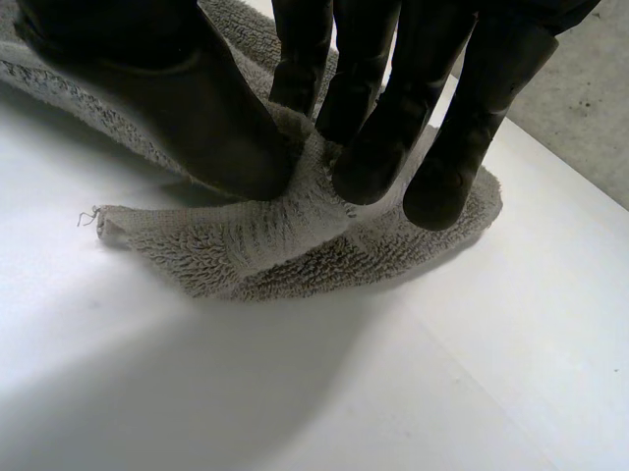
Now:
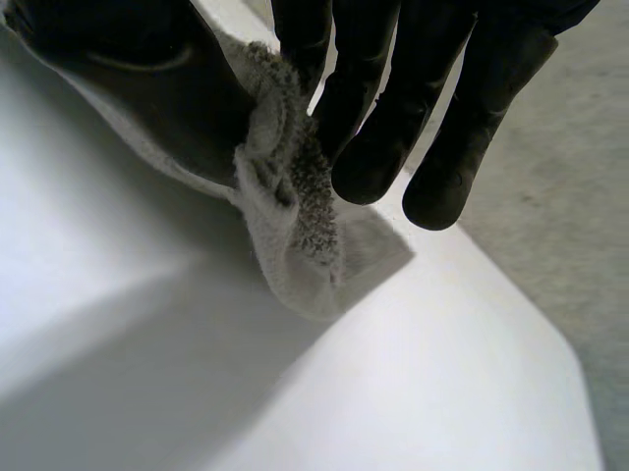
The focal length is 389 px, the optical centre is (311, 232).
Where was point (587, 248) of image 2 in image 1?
out of view
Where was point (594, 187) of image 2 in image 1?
out of view
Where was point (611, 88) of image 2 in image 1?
out of view
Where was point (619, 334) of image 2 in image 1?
out of view
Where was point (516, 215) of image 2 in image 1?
out of view
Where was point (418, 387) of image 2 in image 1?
out of view
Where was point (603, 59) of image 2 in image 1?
out of view
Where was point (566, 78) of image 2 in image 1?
out of view
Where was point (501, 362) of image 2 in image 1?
out of view
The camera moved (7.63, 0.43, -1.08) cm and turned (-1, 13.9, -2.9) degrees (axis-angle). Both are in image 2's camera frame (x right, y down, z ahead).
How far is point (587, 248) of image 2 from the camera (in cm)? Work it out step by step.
Match in image 1: out of view, so can't triangulate
Depth ≈ 58.1 cm
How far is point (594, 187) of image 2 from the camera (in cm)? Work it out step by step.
Match in image 1: out of view, so can't triangulate
Depth ≈ 55.8 cm
